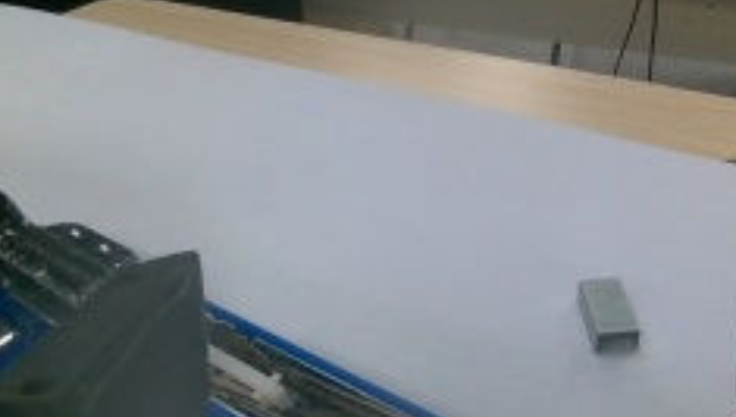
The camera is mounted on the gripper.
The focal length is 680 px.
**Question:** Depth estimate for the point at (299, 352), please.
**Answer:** about 16.2cm

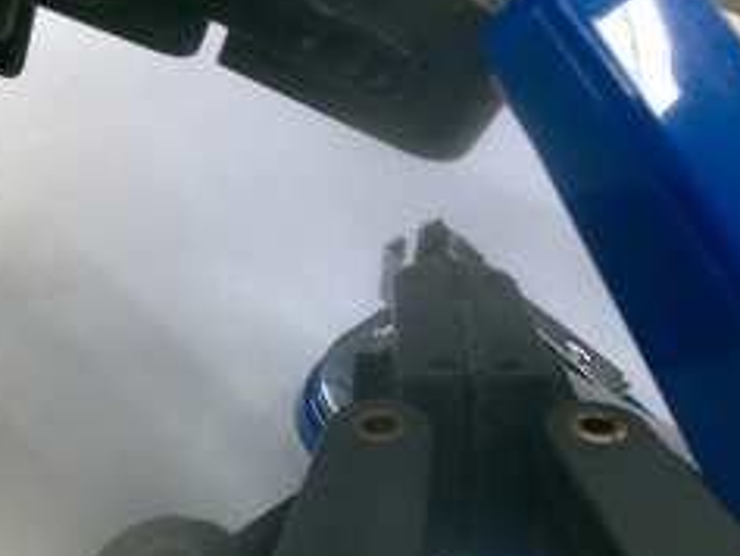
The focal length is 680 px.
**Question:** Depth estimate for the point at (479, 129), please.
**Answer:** about 9.5cm

